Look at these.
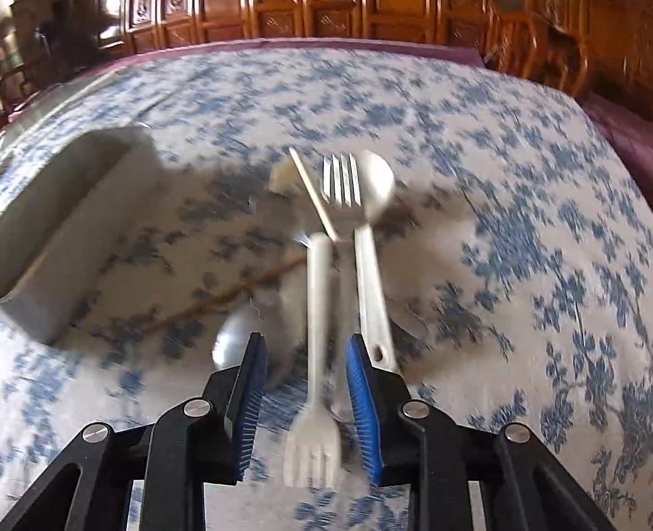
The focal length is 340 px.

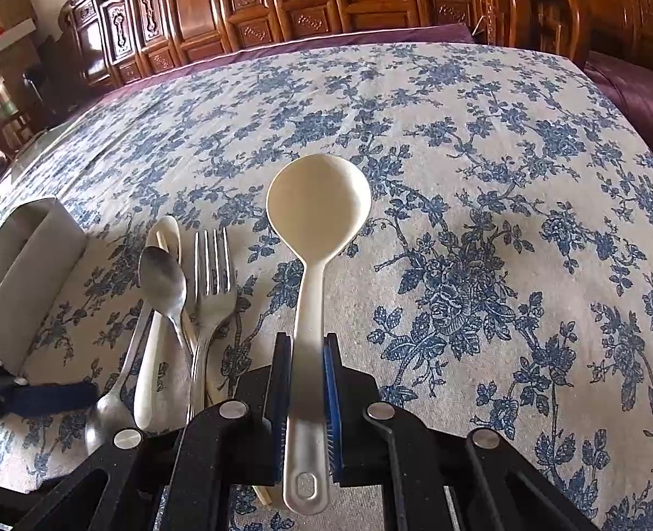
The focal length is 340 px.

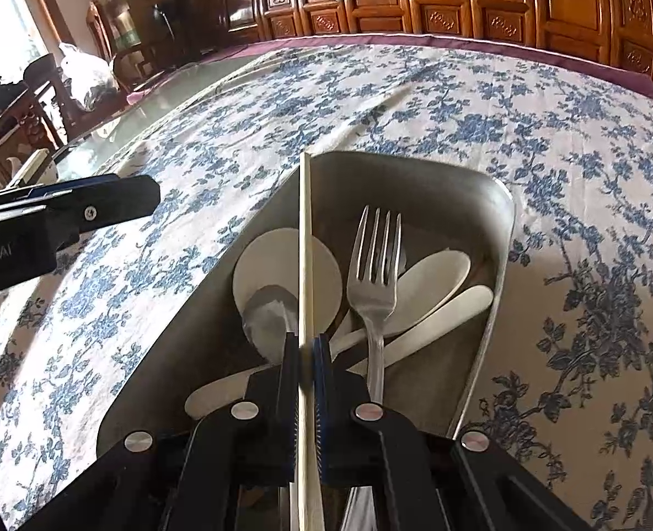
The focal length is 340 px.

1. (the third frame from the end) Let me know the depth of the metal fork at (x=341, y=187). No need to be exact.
Close to 237 millimeters.
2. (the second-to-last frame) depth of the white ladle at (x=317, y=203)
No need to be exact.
173 millimeters from the camera.
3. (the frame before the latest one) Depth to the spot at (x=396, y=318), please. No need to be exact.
Roughly 165 millimeters from the viewpoint.
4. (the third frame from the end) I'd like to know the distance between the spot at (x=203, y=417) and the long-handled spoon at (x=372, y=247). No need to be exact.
It comes to 148 millimeters.
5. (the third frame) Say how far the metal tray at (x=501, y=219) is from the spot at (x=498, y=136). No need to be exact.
About 166 millimeters apart.
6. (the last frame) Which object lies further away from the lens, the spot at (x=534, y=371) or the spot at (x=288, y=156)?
The spot at (x=288, y=156), I'd say.
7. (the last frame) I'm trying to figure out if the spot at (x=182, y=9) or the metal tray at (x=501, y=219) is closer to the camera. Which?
The metal tray at (x=501, y=219) is nearer.
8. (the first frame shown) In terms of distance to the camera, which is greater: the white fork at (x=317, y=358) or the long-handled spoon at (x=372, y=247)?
The long-handled spoon is the more distant one.
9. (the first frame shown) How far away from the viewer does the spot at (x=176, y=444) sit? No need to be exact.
Estimated at 60 millimeters.
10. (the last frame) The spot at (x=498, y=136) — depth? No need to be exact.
Estimated at 266 millimeters.
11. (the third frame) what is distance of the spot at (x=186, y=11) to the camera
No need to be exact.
It's roughly 1290 millimeters from the lens.
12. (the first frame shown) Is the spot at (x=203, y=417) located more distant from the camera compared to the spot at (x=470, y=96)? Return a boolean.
false
